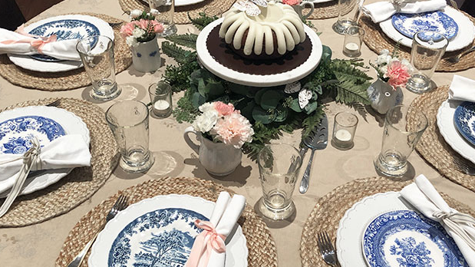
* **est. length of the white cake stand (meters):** 0.3
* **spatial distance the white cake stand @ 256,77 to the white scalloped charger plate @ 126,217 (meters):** 0.4
